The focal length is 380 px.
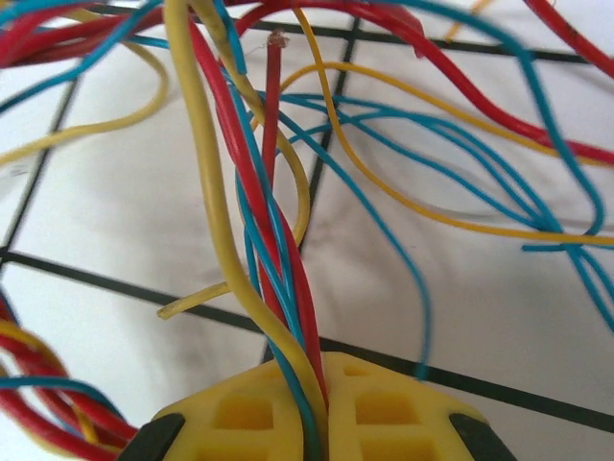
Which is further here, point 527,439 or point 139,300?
point 139,300

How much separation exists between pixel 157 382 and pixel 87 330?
29mm

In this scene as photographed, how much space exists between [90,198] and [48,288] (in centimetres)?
3.3

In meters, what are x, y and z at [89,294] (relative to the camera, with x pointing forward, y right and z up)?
(0.121, -0.070, -0.019)

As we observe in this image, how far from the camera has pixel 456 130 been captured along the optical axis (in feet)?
0.370

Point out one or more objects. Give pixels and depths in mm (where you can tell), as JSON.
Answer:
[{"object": "cables", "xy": [288, 288]}, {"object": "white tiled table", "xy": [125, 192], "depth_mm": 127}]

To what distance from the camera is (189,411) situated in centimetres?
6.5

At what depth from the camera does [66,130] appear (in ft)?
0.447

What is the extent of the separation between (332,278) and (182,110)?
3.06 inches

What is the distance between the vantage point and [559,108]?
0.110m

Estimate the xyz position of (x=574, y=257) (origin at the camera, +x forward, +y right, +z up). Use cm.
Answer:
(10.1, 7.2, -0.6)

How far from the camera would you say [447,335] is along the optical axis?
0.334 ft

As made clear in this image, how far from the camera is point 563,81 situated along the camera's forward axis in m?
0.112

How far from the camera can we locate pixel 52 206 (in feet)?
0.429

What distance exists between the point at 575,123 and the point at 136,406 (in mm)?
153

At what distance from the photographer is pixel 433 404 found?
6.6 centimetres

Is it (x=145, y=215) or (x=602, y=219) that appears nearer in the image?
(x=602, y=219)
